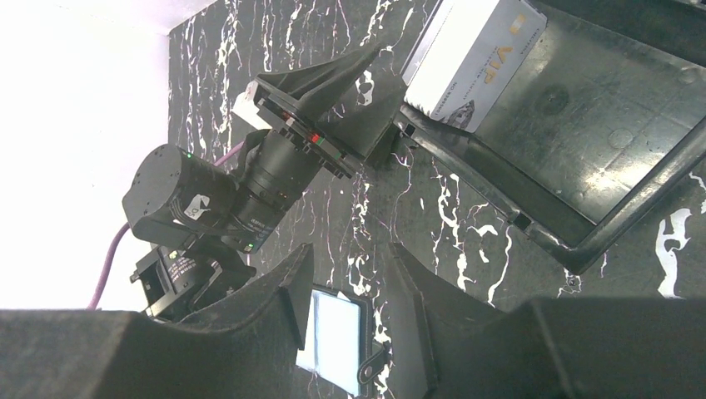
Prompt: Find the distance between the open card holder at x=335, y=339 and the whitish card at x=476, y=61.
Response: 30.2 cm or so.

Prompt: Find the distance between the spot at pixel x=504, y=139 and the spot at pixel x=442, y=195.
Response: 6.8 cm or so.

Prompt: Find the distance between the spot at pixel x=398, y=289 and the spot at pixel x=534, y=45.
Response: 22.2 cm or so.

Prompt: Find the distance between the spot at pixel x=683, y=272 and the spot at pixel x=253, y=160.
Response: 28.2 cm or so.

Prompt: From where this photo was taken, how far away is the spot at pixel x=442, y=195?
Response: It's roughly 30.4 cm from the lens.

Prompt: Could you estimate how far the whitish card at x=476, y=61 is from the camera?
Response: Around 23.1 cm.

